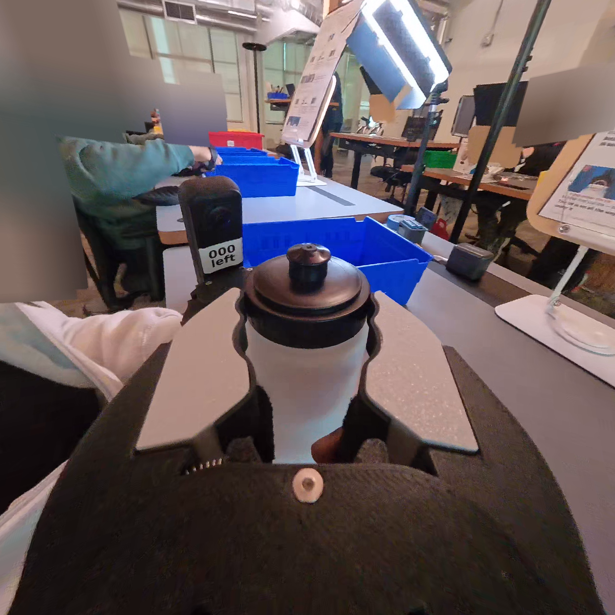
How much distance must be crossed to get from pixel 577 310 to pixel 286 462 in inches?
24.67

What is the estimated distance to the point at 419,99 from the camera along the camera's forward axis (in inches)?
30.13

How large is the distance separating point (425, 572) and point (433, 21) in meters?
6.82

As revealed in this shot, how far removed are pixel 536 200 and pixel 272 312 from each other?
0.54 m

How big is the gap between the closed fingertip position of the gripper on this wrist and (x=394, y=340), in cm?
6.4

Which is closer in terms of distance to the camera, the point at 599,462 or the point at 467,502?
the point at 467,502

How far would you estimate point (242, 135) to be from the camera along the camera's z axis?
165.0cm

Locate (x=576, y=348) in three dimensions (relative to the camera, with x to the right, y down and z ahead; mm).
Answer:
(426, 65, 409)

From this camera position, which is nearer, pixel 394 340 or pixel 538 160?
pixel 394 340

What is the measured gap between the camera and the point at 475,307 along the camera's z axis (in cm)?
49.2

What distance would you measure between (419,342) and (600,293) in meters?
2.88

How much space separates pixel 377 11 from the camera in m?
0.59

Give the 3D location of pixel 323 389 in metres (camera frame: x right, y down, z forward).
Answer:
(0.009, 0.048, 0.152)

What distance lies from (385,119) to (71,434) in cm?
312.7

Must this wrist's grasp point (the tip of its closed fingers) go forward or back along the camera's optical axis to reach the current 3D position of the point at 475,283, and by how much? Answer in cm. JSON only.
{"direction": "forward", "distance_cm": 42.7}

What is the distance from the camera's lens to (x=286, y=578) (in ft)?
0.13

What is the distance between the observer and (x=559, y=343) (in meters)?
0.42

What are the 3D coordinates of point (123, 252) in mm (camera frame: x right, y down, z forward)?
(-663, -197, 929)

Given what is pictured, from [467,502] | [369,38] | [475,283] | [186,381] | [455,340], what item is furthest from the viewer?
[369,38]

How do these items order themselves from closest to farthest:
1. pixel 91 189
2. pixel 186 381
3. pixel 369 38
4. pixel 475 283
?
1. pixel 186 381
2. pixel 475 283
3. pixel 91 189
4. pixel 369 38

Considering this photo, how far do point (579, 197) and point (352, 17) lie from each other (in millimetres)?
941

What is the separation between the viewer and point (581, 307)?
1.685 ft

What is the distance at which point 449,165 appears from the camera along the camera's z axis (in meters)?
2.12

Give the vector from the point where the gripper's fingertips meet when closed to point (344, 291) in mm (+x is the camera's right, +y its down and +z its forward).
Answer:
(19, 0, -21)

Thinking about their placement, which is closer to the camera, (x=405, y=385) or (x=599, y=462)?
(x=405, y=385)

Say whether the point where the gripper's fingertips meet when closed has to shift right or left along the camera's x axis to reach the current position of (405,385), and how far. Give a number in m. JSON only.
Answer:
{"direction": "right", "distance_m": 0.031}

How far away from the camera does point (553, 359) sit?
1.287 ft
